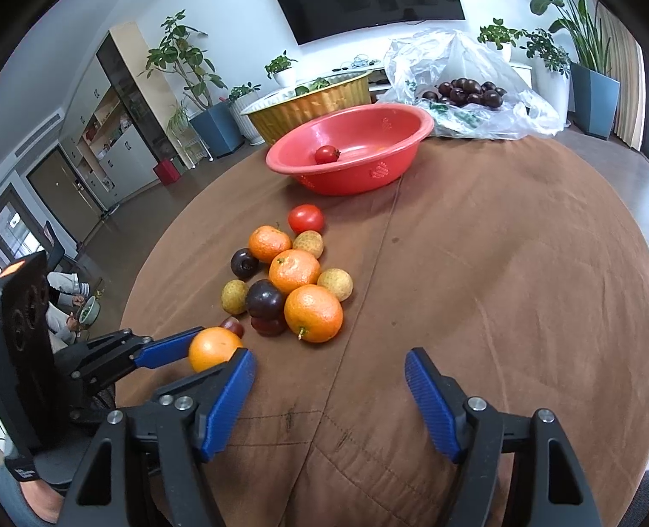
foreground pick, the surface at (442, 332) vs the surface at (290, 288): surface at (442, 332)
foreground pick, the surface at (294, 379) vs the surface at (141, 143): surface at (294, 379)
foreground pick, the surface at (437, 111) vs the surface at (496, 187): surface at (496, 187)
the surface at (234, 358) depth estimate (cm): 10
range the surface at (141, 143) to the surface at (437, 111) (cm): 362
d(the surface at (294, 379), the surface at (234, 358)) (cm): 7
